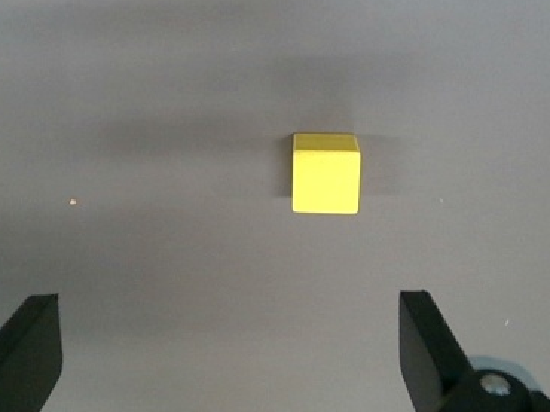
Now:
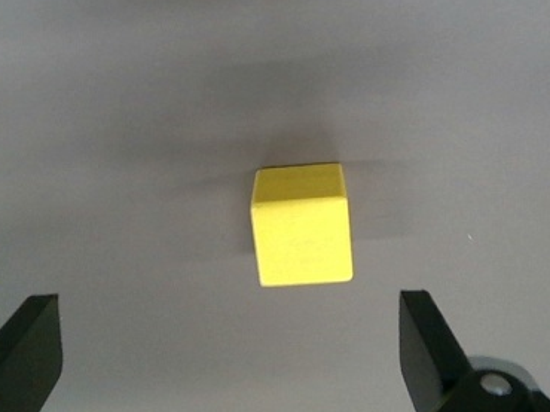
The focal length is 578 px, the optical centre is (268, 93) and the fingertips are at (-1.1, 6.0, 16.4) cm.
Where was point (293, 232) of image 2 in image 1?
[320, 173]
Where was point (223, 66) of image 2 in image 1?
[277, 55]
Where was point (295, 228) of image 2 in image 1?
[321, 171]
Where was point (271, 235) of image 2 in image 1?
[304, 175]
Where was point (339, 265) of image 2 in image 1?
[350, 201]
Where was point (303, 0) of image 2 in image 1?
[339, 16]
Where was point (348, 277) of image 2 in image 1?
[355, 210]
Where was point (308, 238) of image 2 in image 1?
[330, 179]
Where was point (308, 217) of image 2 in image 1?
[331, 164]
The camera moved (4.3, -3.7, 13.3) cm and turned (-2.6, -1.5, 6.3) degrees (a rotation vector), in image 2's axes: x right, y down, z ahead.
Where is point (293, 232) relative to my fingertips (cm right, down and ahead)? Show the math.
Match in image 1: (320, 173)
Lens distortion: small
With the camera's turn undone = (320, 173) rotated by (2.6, 1.5, -6.3) degrees = (342, 140)
Disparity in y = 140 − 232 = -92 px
Pixels from centre = 140 − 93 = 47 px
Depth = (focal length × move down − pixels from centre × move ahead) ÷ disparity = (578 × (-3.7) − 47 × 13.3) ÷ (-92) = (-2138.6 − 625.1) ÷ (-92) = -2763.7 ÷ (-92) = 30.0 cm
Right of the camera = (x − centre x) × depth ÷ focal length = (293 − 268) × 30.0 ÷ 578 = 1.3 cm
Down from the camera = (y − centre y) × depth ÷ focal length = (232 − 93) × 30.0 ÷ 578 = 7.2 cm
From the fingertips = (right, down, depth) − fingertips = (1.3, 7.2, 30.0) − (-1.1, 6.0, 16.4) = (2.4, 1.2, 13.6) cm
Between the fingers? no
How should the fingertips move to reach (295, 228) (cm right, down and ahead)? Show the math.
Match in image 1: (321, 171)
Lens distortion: small
With the camera's turn undone = (321, 171) rotated by (2.6, 1.5, -6.3) degrees = (343, 138)
Disparity in y = 138 − 228 = -90 px
Pixels from centre = 138 − 93 = 45 px
Depth = (focal length × move down − pixels from centre × move ahead) ÷ disparity = (578 × (-3.7) − 45 × 13.3) ÷ (-90) = (-2138.6 − 598.5) ÷ (-90) = -2737.1 ÷ (-90) = 30.4 cm
Right of the camera = (x − centre x) × depth ÷ focal length = (295 − 268) × 30.4 ÷ 578 = 1.4 cm
Down from the camera = (y − centre y) × depth ÷ focal length = (228 − 93) × 30.4 ÷ 578 = 7.1 cm
From the fingertips = (right, down, depth) − fingertips = (1.4, 7.1, 30.4) − (-1.1, 6.0, 16.4) = (2.5, 1.1, 14.0) cm
Between the fingers? no
